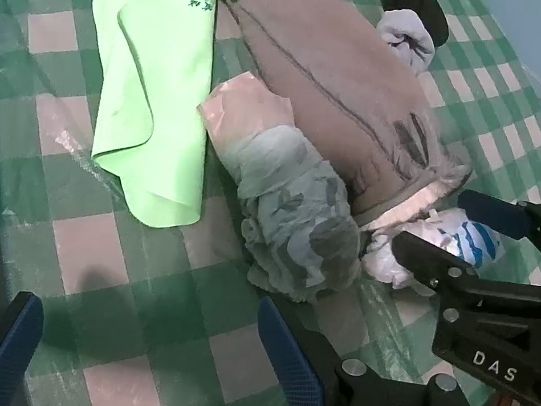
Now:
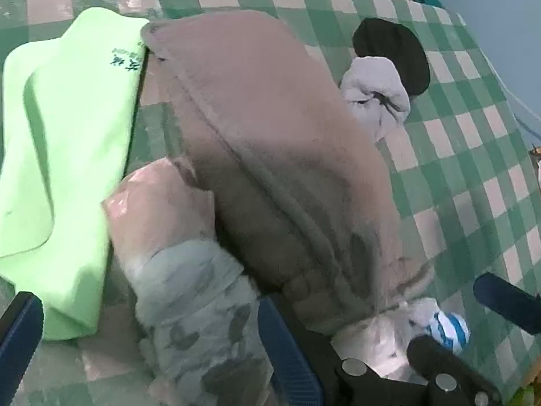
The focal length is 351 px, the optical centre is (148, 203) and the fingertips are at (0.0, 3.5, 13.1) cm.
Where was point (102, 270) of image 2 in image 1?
[201, 163]
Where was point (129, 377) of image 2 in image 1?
[229, 264]
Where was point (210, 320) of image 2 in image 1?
[309, 184]
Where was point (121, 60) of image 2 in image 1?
[197, 2]
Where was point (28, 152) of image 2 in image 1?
[130, 65]
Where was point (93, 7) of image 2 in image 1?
out of view
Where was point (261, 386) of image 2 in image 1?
[354, 254]
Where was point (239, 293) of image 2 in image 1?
[325, 170]
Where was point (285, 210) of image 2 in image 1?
[352, 110]
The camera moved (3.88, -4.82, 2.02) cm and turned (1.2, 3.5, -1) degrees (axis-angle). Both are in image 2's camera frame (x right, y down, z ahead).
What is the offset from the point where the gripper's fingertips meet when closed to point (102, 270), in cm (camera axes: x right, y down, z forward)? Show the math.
Match in image 1: (201, 163)
Lens distortion: small
Corrected for the turn = (201, 163) rotated by (-1.2, -3.5, 1) degrees = (180, 171)
Shift in y = 171 - 270 = -99 px
Pixels from centre = 171 - 203 = -32 px
Depth = (focal length · move down - pixels from centre · move ahead) / shift = (351 · (-4.82) - (-32) · 2.02) / (-99) = (-1691.82 - (-64.64)) / (-99) = -1627.18 / (-99) = 16.4 cm
Right of the camera = (x - centre x) · depth / focal length = (102 - 148) · 16.4 / 351 = -2.1 cm
Down from the camera = (y - centre y) · depth / focal length = (270 - 203) · 16.4 / 351 = 3.1 cm
Offset = (right, down, depth) - fingertips = (-2.1, 3.1, 16.4) - (0.0, 3.5, 13.1) = (-2.1, -0.4, 3.3) cm
Would closing now pinch that exact spot? no
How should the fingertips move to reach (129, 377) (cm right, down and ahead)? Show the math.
Match in image 1: (229, 264)
Lens distortion: too large to triangulate
Depth by eye ≈ 15.3 cm
Right of the camera ≈ -0.9 cm
Down from the camera ≈ 8.3 cm
Offset = (right, down, depth) - fingertips = (-0.9, 8.3, 15.3) - (0.0, 3.5, 13.1) = (-0.9, 4.8, 2.2) cm
Would closing now pinch that exact spot? no
